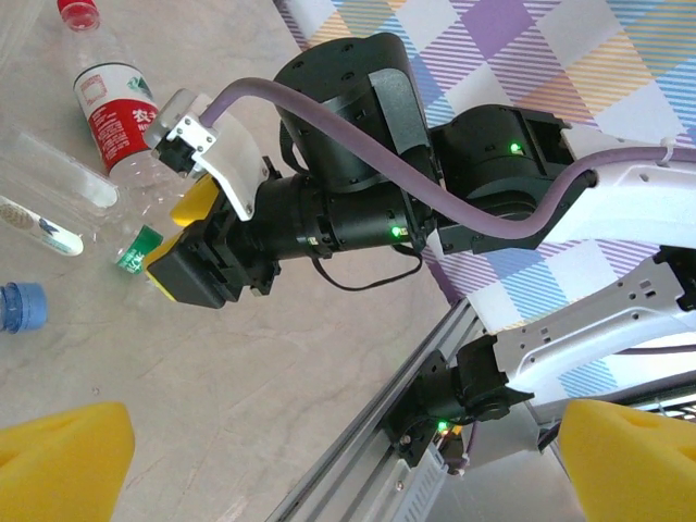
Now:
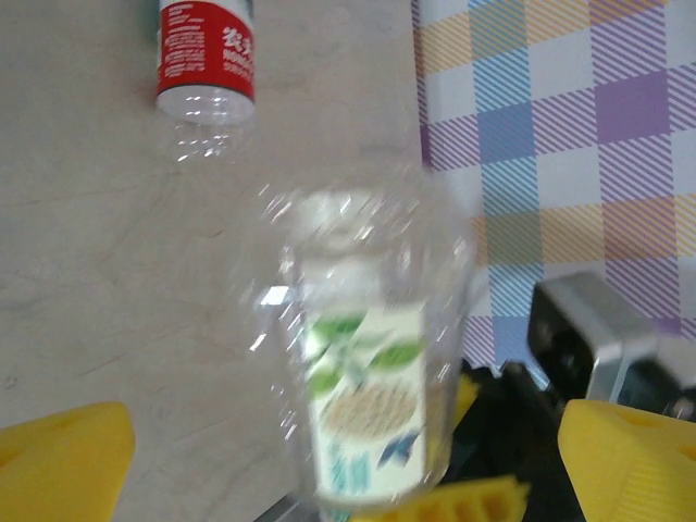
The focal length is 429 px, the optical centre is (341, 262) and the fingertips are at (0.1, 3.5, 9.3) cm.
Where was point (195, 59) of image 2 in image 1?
[121, 139]
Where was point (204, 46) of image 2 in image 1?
[123, 128]
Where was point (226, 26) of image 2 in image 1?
[133, 110]
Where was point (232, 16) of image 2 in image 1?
[135, 102]
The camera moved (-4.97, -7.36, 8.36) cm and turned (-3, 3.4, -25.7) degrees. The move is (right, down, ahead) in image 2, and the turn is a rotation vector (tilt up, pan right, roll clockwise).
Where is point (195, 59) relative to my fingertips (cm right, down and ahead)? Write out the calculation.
Same point in image 1: (121, 139)
Lens distortion: small
Corrected for the turn = (121, 139) rotated by (3, -3.4, 25.7) degrees = (168, 17)
Shift in y = 17 - 59 = -42 px
Pixels from centre = 17 - 262 = -245 px
Depth = (focal length * move down - pixels from centre * move ahead) / shift = (429 * (-7.36) - (-245) * 8.36) / (-42) = (-3157.44 - (-2048.2)) / (-42) = -1109.24 / (-42) = 26.4 cm
Right of the camera ≈ -9.1 cm
Down from the camera ≈ -12.7 cm
Offset = (right, down, depth) - fingertips = (-9.1, -12.7, 26.4) - (0.1, 3.5, 9.3) = (-9.2, -16.2, 17.1) cm
Between the fingers? no
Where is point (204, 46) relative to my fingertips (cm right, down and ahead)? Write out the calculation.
Same point in image 1: (123, 128)
Lens distortion: small
Corrected for the turn = (123, 128) rotated by (3, -3.4, 25.7) degrees = (175, 7)
Shift in y = 7 - 46 = -39 px
Pixels from centre = 7 - 262 = -255 px
Depth = (focal length * move down - pixels from centre * move ahead) / shift = (429 * (-7.36) - (-255) * 8.36) / (-39) = (-3157.44 - (-2131.8)) / (-39) = -1025.64 / (-39) = 26.3 cm
Right of the camera ≈ -8.5 cm
Down from the camera ≈ -13.4 cm
Offset = (right, down, depth) - fingertips = (-8.5, -13.4, 26.3) - (0.1, 3.5, 9.3) = (-8.6, -16.9, 17.0) cm
Between the fingers? no
